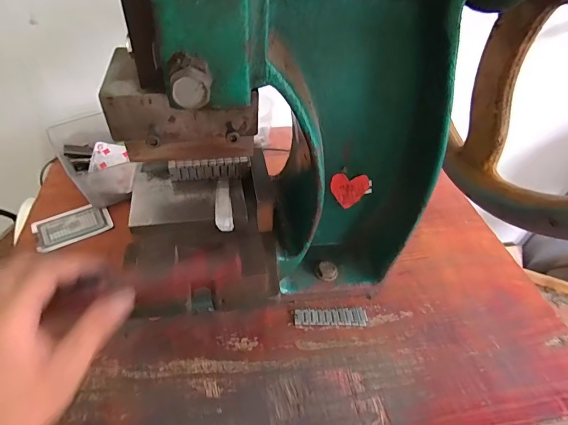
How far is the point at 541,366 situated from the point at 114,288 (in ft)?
1.305

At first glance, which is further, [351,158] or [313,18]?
[351,158]

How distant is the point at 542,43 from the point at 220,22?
0.945m

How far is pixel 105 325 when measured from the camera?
0.222m

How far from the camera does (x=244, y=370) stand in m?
0.326

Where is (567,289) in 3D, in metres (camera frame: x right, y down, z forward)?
(0.525, 0.143, 0.659)

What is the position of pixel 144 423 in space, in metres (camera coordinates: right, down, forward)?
(-0.117, 0.177, 0.290)

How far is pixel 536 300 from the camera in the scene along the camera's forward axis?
1.303 feet

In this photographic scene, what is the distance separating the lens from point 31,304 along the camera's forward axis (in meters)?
0.204

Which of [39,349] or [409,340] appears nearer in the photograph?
[39,349]

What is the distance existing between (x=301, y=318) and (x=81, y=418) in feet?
0.692

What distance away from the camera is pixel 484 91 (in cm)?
31.0

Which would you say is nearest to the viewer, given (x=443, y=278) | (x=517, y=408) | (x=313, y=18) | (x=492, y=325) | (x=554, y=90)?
(x=313, y=18)

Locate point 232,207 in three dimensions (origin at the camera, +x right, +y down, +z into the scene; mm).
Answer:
(-47, -5, 318)

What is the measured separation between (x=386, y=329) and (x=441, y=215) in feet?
0.671

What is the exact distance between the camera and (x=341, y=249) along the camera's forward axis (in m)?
0.403

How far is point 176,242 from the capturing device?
11.69 inches

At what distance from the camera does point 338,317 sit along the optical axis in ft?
1.206

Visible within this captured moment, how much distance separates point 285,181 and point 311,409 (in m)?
0.213

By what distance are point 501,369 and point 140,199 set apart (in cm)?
38.1

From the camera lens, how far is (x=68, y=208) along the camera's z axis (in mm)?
463

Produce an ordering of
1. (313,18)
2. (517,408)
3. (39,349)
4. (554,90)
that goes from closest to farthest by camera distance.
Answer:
1. (39,349)
2. (313,18)
3. (517,408)
4. (554,90)

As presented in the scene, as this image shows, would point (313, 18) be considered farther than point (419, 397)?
No
